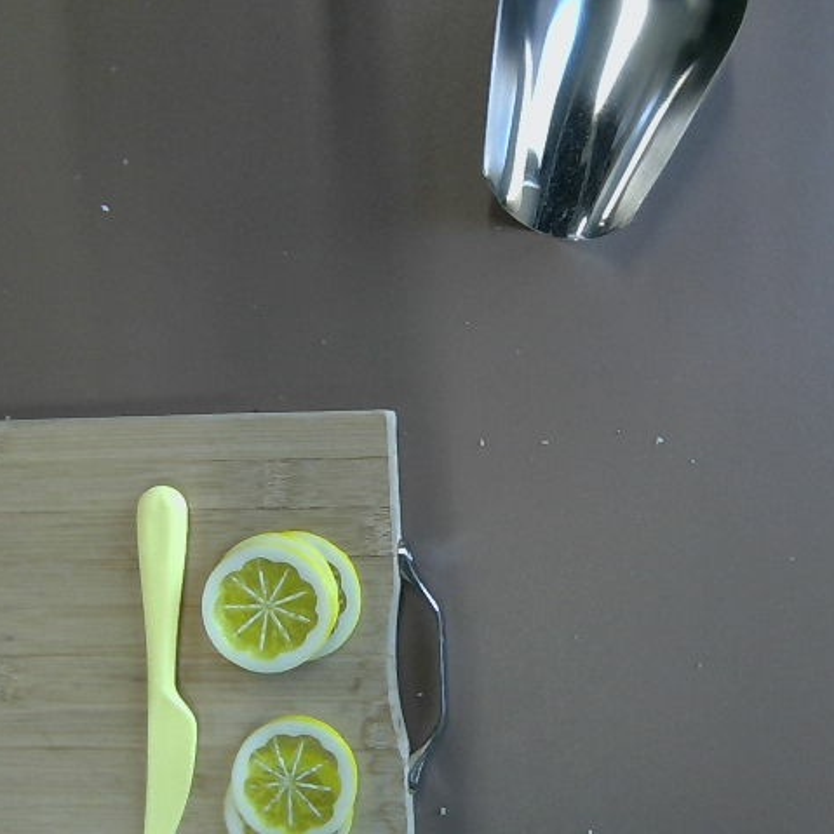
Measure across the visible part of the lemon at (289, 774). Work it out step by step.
Actual size ≈ 5.7 cm
Endpoints: (232, 774), (357, 774)
Size in pixels = 357 - 232 = 125 px
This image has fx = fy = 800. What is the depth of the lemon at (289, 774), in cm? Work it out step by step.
Distance = focal length × actual size / size in pixels = 800 × 5.7 / 125 = 36.5 cm
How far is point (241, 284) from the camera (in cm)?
37.5
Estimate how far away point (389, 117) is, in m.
0.367
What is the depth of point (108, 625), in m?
0.371
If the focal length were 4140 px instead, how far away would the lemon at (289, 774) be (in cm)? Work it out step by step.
Distance = focal length × actual size / size in pixels = 4140 × 5.7 / 125 = 188.8 cm
